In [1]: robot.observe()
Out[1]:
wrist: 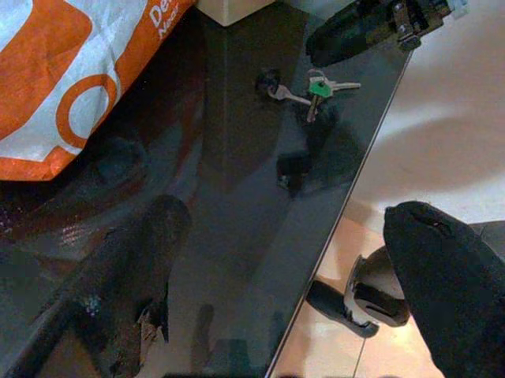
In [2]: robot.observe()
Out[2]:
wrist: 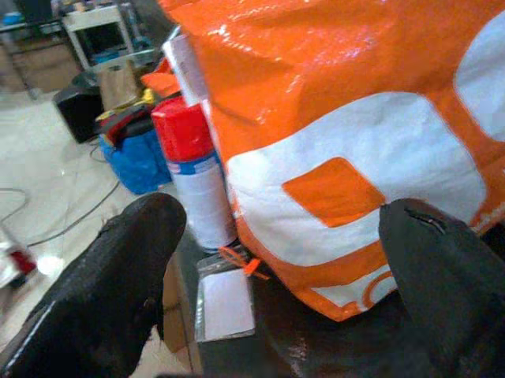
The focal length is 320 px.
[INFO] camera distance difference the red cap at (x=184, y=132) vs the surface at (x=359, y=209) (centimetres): 6.4
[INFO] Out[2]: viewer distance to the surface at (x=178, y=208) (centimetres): 9.9
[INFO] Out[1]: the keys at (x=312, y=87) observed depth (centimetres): 32.0
